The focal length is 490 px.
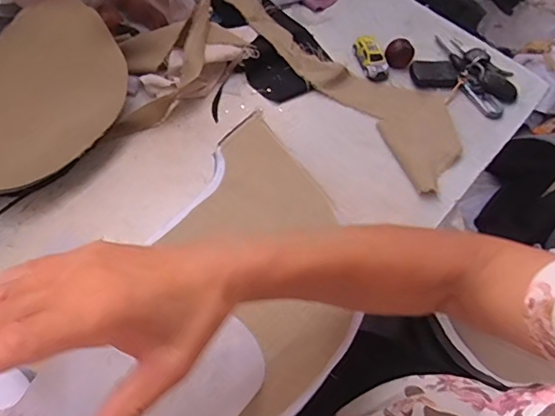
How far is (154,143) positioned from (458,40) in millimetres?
427

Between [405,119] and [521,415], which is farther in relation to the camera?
[405,119]

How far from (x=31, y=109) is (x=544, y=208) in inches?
37.12

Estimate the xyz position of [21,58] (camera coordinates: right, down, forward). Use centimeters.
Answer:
(-27.9, -16.3, 51.3)

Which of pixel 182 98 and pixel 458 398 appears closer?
pixel 458 398

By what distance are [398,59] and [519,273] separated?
37.2 cm

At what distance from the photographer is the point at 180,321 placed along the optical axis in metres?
0.24

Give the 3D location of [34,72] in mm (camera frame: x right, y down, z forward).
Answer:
(-259, -145, 504)

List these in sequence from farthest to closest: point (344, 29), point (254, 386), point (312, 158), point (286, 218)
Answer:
point (344, 29), point (312, 158), point (286, 218), point (254, 386)

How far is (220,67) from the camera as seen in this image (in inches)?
23.12

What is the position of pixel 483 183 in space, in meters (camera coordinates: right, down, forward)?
(0.455, -0.055, 1.115)

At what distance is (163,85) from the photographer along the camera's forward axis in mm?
567

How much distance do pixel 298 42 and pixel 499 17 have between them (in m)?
0.99

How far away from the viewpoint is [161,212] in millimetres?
511

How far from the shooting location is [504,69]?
25.40 inches

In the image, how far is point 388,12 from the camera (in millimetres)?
681

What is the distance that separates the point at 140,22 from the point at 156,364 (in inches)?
19.71

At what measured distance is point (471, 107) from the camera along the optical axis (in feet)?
2.02

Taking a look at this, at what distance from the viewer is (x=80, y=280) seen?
22.3 cm

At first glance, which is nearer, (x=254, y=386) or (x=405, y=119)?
(x=254, y=386)

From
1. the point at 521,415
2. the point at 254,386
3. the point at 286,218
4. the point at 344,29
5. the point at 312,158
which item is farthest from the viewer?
the point at 344,29

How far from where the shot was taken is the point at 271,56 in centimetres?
60.8

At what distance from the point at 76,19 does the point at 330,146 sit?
32.7 cm
